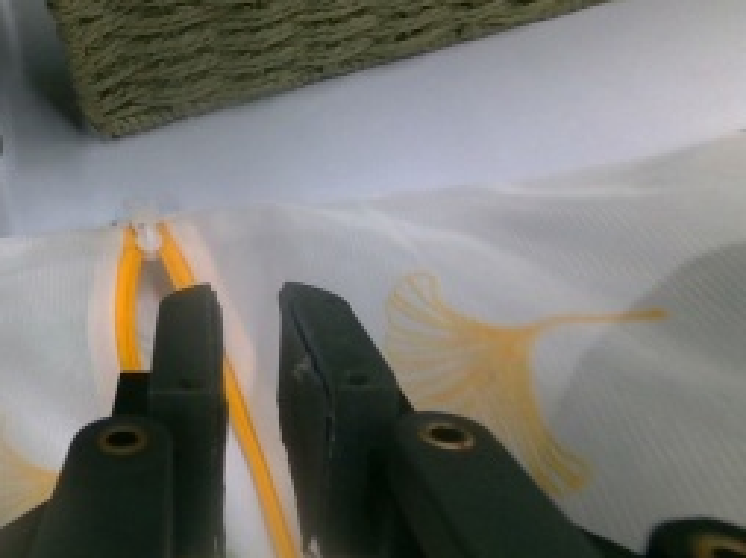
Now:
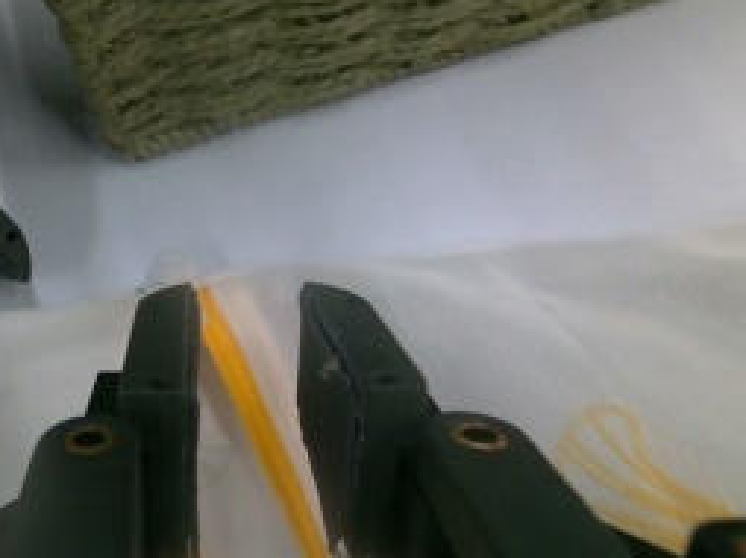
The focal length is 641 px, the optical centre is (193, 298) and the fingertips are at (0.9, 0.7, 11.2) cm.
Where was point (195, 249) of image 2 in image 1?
[155, 199]
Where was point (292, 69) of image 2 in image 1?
[230, 69]
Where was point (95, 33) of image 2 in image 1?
[83, 35]
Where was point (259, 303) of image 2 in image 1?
[204, 235]
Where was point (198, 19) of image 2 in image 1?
[159, 27]
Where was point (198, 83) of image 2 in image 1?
[159, 77]
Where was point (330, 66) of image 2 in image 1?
[259, 67]
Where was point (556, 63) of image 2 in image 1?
[433, 71]
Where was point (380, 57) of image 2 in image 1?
[296, 62]
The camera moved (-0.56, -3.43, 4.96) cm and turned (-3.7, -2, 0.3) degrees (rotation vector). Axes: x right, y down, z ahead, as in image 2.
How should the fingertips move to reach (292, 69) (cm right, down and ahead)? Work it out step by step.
In image 1: (230, 69)
Lens distortion: small
Corrected for the turn = (230, 69) rotated by (3.7, 2, -0.3) degrees = (252, 20)
Disparity in y = 20 - 69 = -49 px
Pixels from centre = 20 - 298 = -278 px
Depth = (focal length · move down - pixels from centre · move ahead) / disparity = (641 · (-3.43) - (-278) · 4.96) / (-49) = (-2198.63 - (-1378.88)) / (-49) = -819.75 / (-49) = 16.7 cm
Right of the camera = (x - centre x) · depth / focal length = (292 - 193) · 16.7 / 641 = 2.6 cm
Down from the camera = (y - centre y) · depth / focal length = (69 - 298) · 16.7 / 641 = -6.0 cm
Offset = (right, down, depth) - fingertips = (2.6, -6.0, 16.7) - (0.9, 0.7, 11.2) = (1.7, -6.7, 5.5) cm
Between the fingers? no
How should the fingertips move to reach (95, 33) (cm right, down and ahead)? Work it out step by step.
In image 1: (83, 35)
Lens distortion: small
Corrected for the turn = (83, 35) rotated by (3.7, 2, -0.3) degrees = (102, -13)
Disparity in y = -13 - 33 = -46 px
Pixels from centre = -13 - 298 = -311 px
Depth = (focal length · move down - pixels from centre · move ahead) / disparity = (641 · (-3.43) - (-311) · 4.96) / (-46) = (-2198.63 - (-1542.56)) / (-46) = -656.07 / (-46) = 14.3 cm
Right of the camera = (x - centre x) · depth / focal length = (95 - 193) · 14.3 / 641 = -2.2 cm
Down from the camera = (y - centre y) · depth / focal length = (33 - 298) · 14.3 / 641 = -5.9 cm
Offset = (right, down, depth) - fingertips = (-2.2, -5.9, 14.3) - (0.9, 0.7, 11.2) = (-3.1, -6.6, 3.1) cm
Between the fingers? no
